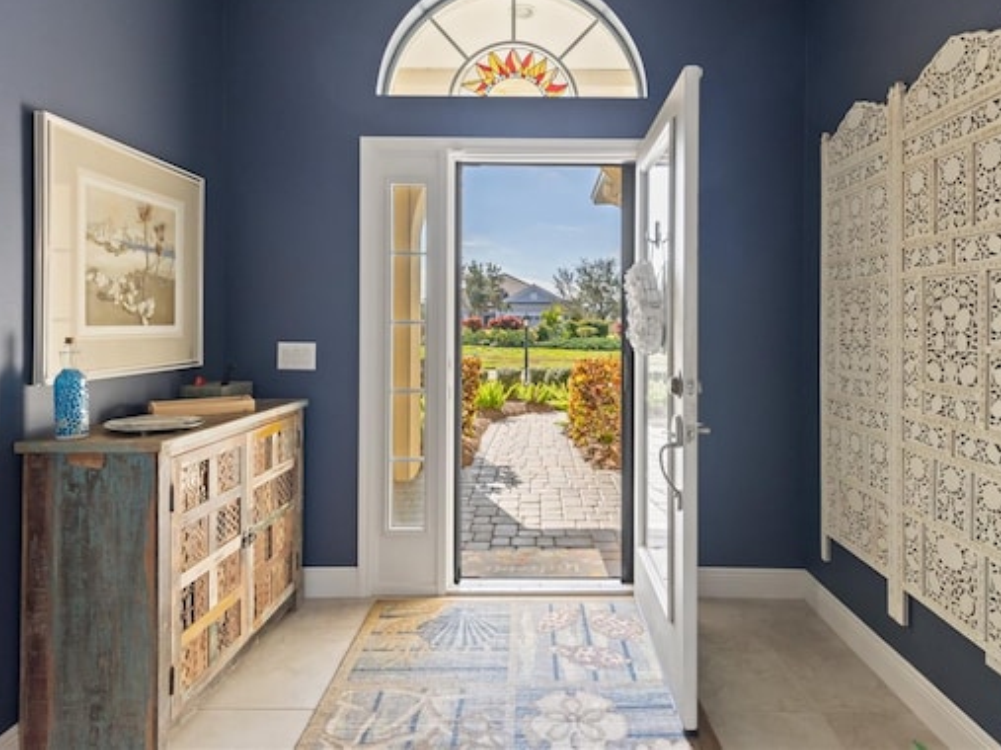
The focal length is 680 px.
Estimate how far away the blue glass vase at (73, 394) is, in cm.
196.1
